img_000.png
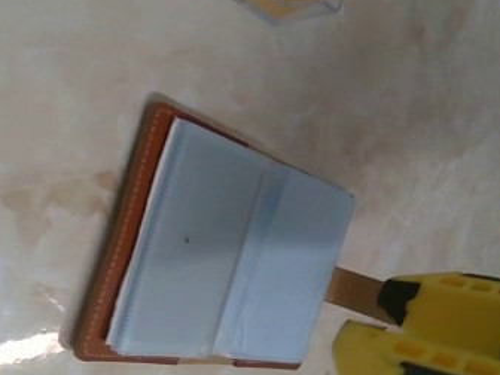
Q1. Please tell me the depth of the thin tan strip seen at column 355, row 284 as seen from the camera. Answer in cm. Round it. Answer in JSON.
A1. {"result_cm": 34}

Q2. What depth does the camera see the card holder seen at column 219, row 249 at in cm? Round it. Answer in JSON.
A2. {"result_cm": 26}

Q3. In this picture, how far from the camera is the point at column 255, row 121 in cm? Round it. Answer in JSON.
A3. {"result_cm": 27}

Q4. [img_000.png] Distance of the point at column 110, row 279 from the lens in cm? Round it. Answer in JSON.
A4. {"result_cm": 22}

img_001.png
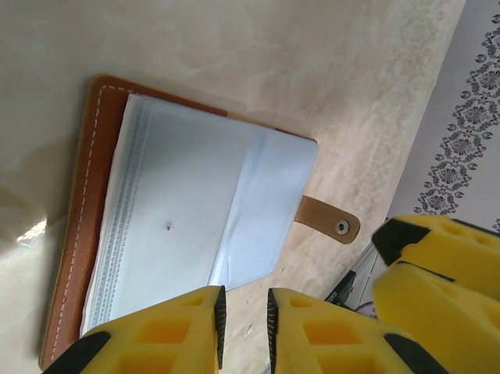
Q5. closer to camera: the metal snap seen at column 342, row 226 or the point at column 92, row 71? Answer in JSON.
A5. {"result": "point at column 92, row 71"}

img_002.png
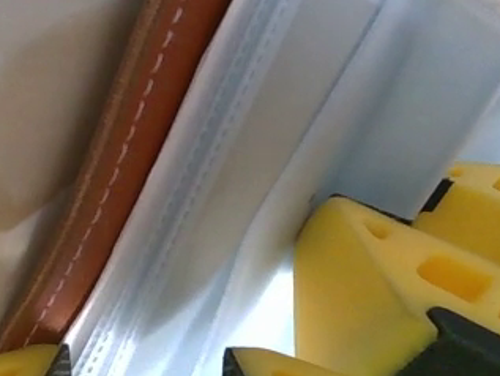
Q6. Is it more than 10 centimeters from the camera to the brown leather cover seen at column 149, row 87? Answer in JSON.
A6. {"result": false}

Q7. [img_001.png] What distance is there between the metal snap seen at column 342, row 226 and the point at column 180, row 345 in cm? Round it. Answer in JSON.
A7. {"result_cm": 16}

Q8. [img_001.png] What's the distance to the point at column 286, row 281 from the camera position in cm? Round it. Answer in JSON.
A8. {"result_cm": 29}

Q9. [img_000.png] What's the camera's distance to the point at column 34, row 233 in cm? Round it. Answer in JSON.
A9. {"result_cm": 20}

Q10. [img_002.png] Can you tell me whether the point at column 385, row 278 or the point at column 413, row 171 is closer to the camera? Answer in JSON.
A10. {"result": "point at column 385, row 278"}

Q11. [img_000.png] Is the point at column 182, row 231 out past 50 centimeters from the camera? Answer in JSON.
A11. {"result": false}

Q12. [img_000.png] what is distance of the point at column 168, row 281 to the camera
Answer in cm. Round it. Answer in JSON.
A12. {"result_cm": 24}

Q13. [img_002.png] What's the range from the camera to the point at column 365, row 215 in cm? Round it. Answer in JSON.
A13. {"result_cm": 12}

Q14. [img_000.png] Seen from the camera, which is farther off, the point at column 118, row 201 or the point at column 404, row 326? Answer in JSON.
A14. {"result": "point at column 404, row 326"}

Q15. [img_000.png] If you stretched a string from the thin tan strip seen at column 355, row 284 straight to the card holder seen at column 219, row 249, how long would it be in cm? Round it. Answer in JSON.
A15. {"result_cm": 11}

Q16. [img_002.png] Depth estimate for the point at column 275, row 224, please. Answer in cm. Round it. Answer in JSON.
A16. {"result_cm": 11}

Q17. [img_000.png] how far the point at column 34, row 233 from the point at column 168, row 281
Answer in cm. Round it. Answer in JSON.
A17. {"result_cm": 6}

